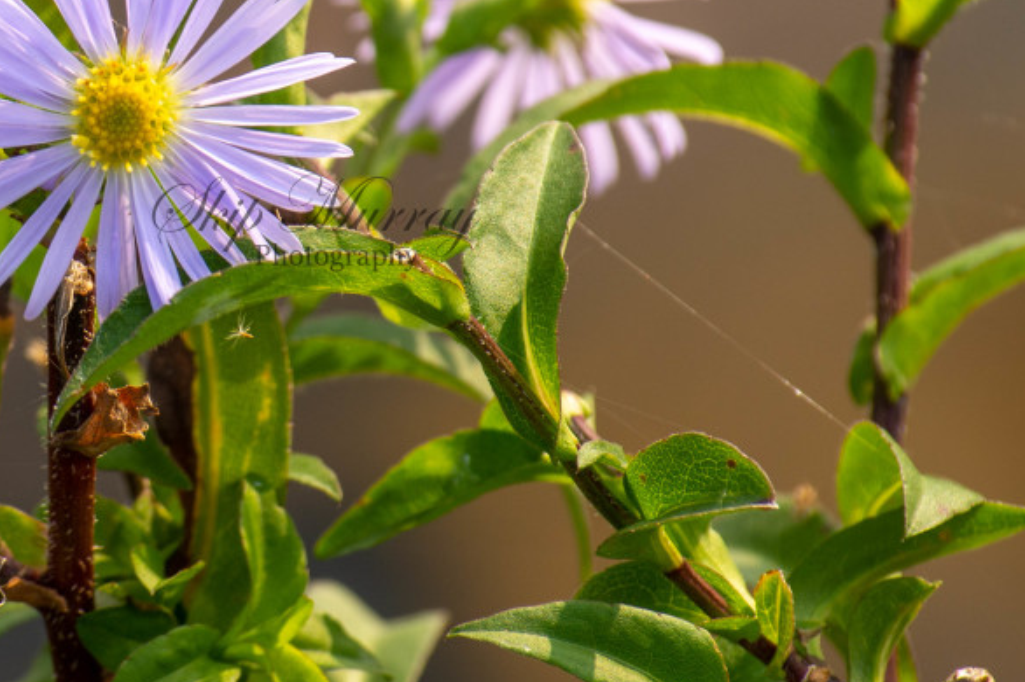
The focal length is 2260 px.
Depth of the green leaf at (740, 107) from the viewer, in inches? ~6.1in
